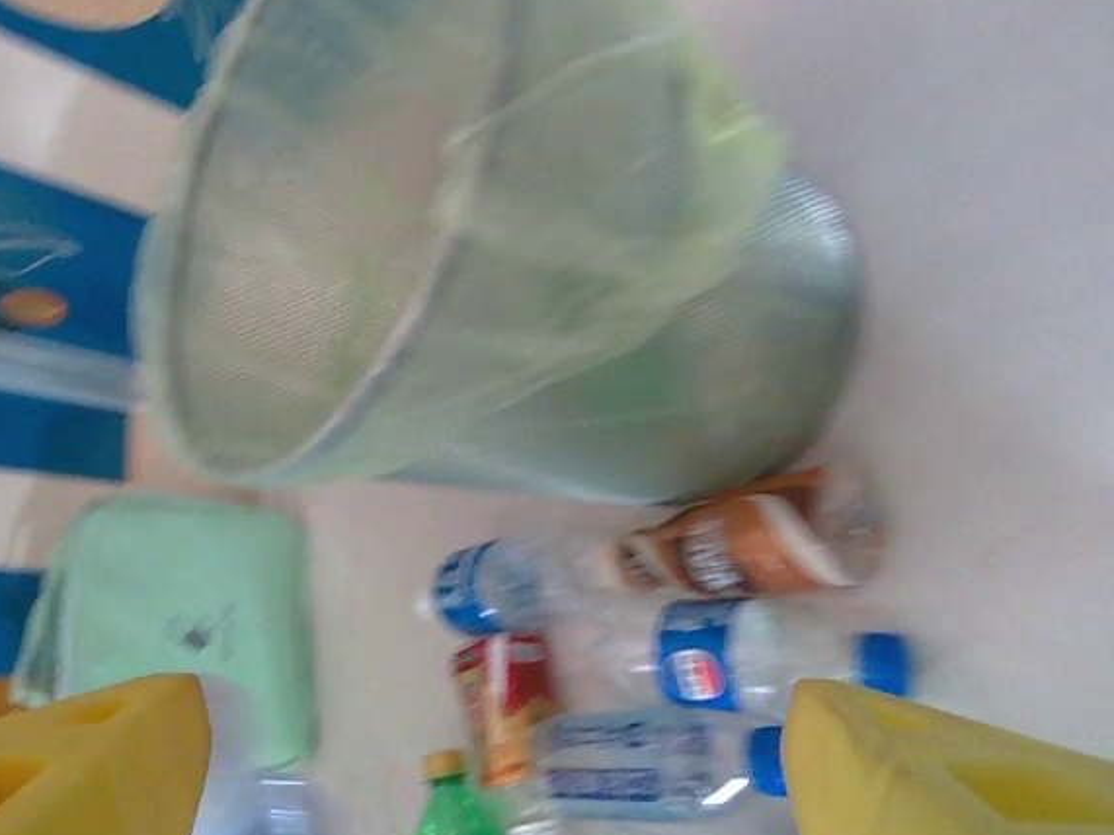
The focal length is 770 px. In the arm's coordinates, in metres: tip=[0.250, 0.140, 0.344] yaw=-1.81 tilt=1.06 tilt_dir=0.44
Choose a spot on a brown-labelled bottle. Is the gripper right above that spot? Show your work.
Brown-labelled bottle: pixel (744, 541)
Going straight down, the gripper lands at: (1107, 681)
Offset right in the image ≈ -0.119 m
Offset up in the image ≈ 0.064 m
Image right, in the arm's axes = (cos(yaw), sin(yaw)) = (cos(-1.81), sin(-1.81)) = (-0.237, -0.972)
Image up, in the arm's axes = (-sin(yaw), cos(yaw)) = (0.972, -0.237)
Move = offset right * image right + offset up * image up = -0.119 * (-0.237, -0.972) + 0.064 * (0.972, -0.237) = (0.090, 0.100) m
New position = tip + move = (0.250, 0.140) + (0.090, 0.100) = (0.340, 0.240) m
Distance to move = sqrt(0.090^2 + 0.100^2) = 0.135 m
Lined up (within 0.02 m)? 0.135 >= 0.02, so no
